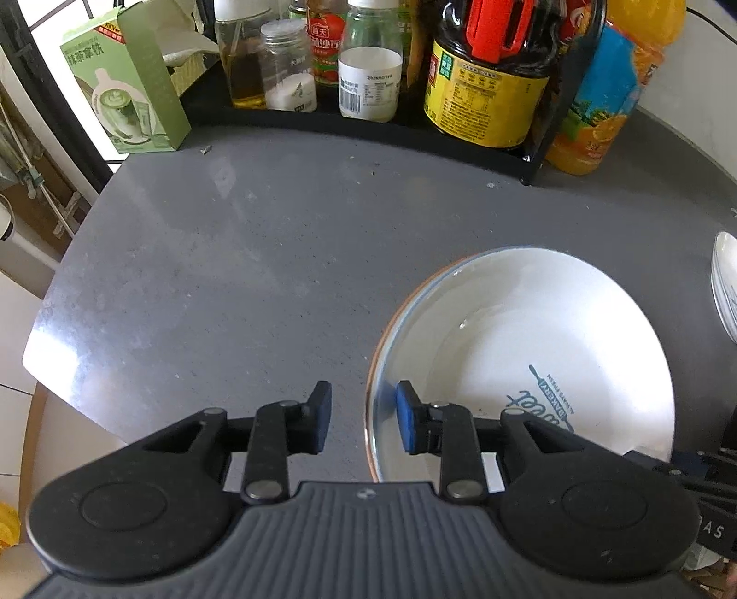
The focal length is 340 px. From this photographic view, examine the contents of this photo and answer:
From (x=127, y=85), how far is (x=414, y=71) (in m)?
0.257

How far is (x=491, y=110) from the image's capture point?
216 millimetres

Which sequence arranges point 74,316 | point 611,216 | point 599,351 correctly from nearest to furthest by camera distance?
point 599,351 < point 74,316 < point 611,216

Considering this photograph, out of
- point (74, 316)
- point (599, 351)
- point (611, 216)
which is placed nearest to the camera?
point (599, 351)

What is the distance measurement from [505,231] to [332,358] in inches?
6.51

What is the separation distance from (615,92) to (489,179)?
146 mm

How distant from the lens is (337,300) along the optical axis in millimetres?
226

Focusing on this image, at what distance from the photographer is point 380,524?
0.050m

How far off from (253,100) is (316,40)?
0.087m

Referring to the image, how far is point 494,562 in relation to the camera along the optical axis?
4.0 centimetres

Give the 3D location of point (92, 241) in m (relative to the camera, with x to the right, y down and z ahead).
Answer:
(-0.255, -0.062, 0.241)

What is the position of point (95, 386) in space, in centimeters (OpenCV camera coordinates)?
(-20.4, 6.0, 19.5)

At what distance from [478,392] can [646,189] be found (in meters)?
0.351

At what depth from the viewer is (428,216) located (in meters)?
0.253

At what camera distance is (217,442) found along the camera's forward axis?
3.10 inches

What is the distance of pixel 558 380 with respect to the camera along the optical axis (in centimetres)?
18.5

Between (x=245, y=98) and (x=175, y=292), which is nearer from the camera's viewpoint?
(x=175, y=292)

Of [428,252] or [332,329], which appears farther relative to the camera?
[428,252]

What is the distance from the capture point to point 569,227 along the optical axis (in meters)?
0.258

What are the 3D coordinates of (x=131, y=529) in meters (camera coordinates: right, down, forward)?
(-0.041, 0.039, 0.040)

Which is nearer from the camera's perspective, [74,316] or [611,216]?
[74,316]

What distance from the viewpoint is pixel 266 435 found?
0.079 meters

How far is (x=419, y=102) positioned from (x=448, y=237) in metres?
0.142
